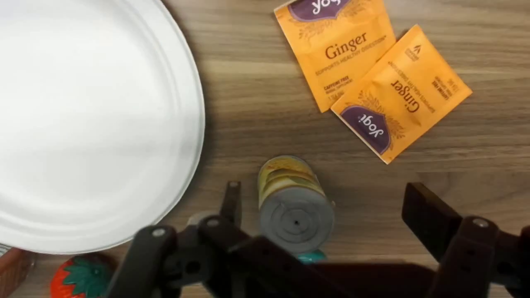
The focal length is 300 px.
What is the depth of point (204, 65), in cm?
21.0
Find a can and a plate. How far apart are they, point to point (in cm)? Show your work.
Can: at (297, 212), depth ≈ 16.1 cm
Plate: at (102, 102), depth ≈ 21.4 cm
Offset in the image plane ≈ 14.8 cm
Depth offset = 21.4 − 16.1 = 5.3 cm
Straight-line distance = √(offset in the image plane² + depth offset²) = √(14.8² + 5.3²) = 15.7 cm
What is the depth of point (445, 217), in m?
0.12
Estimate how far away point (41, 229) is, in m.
0.23
